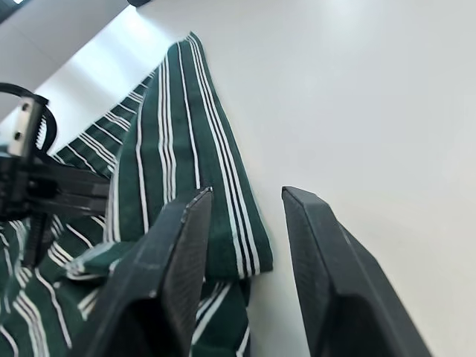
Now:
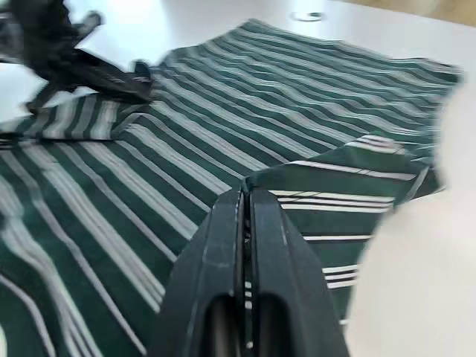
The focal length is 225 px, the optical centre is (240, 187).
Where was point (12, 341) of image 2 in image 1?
out of view
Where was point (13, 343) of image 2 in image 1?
out of view
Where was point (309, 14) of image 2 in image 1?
out of view
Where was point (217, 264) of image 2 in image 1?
on the gripper
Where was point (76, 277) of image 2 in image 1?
out of view
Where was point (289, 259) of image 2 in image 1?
on the gripper
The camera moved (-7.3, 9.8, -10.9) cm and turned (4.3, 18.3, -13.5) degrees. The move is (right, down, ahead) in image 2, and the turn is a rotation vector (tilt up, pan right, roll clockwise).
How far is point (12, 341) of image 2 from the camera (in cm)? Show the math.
In image 1: out of view, so can't triangulate
Depth by eye ≈ 12.3 cm
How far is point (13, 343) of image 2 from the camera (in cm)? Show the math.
In image 1: out of view, so can't triangulate
Depth by eye ≈ 12.3 cm
